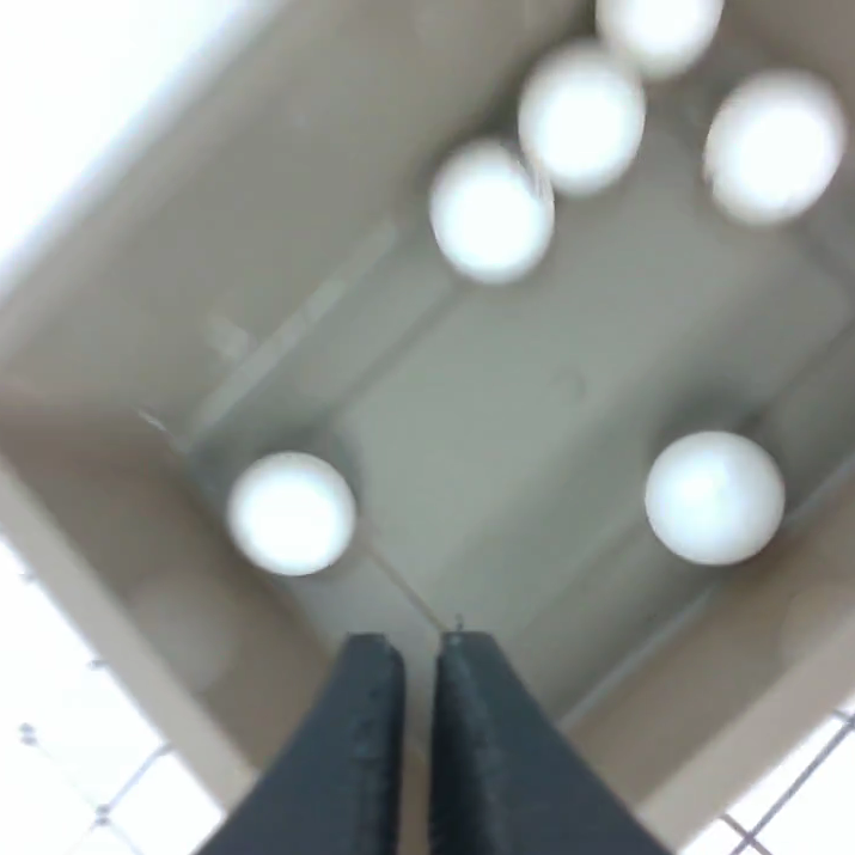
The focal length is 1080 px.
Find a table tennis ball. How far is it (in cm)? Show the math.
Position in the image: (288, 500)
Edge pixels: (227, 514), (355, 514)
Size in the image = 355 - 227 = 128 px
True size ≈ 3.8 cm
Distance from the camera = focal length × true size / size in the image = 1080 × 3.8 / 128 = 32.1 cm
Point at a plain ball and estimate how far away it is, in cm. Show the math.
Position in the image: (714, 498)
Edge pixels: (645, 498), (783, 498)
Size in the image = 783 - 645 = 138 px
True size ≈ 3.7 cm
Distance from the camera = focal length × true size / size in the image = 1080 × 3.7 / 138 = 29.0 cm
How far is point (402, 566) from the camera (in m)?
0.324
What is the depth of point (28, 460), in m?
0.270
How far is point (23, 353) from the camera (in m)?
0.261
